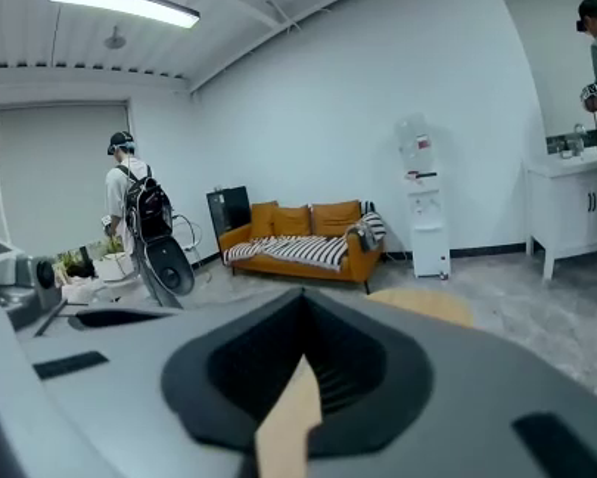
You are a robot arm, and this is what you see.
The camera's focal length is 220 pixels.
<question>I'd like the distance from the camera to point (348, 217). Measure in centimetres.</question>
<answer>204.1 cm</answer>
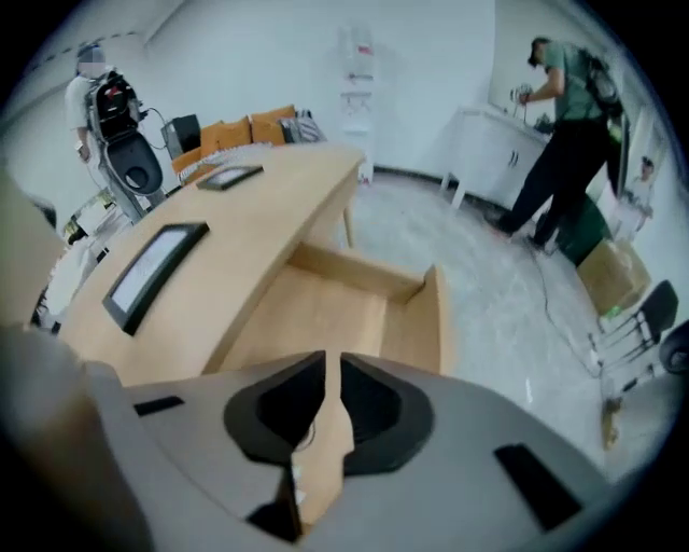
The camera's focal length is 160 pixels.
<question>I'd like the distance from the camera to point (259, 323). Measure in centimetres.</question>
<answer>21.5 cm</answer>
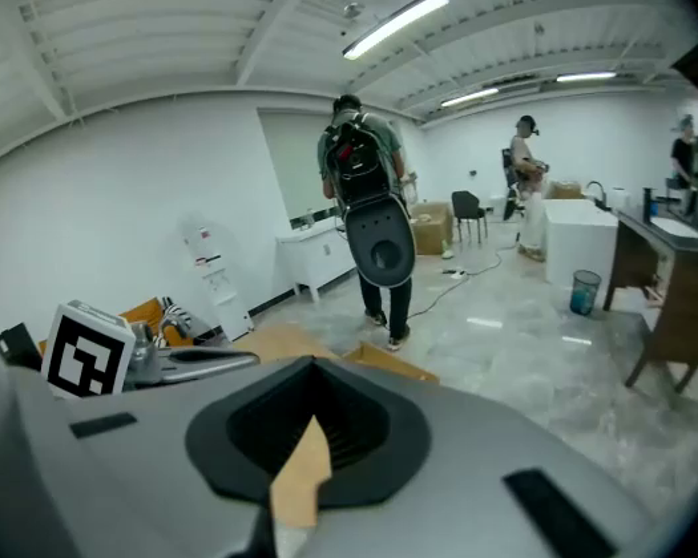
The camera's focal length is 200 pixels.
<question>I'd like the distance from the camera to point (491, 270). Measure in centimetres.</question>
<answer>205.8 cm</answer>
